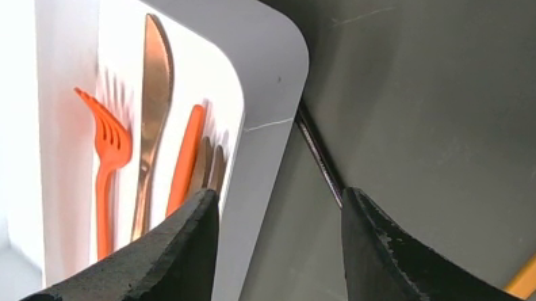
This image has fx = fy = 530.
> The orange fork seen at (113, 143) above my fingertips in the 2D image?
yes
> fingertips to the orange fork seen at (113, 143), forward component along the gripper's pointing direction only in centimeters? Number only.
7.0
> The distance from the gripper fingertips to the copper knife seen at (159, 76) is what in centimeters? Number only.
8.9
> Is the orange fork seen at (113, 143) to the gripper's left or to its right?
left
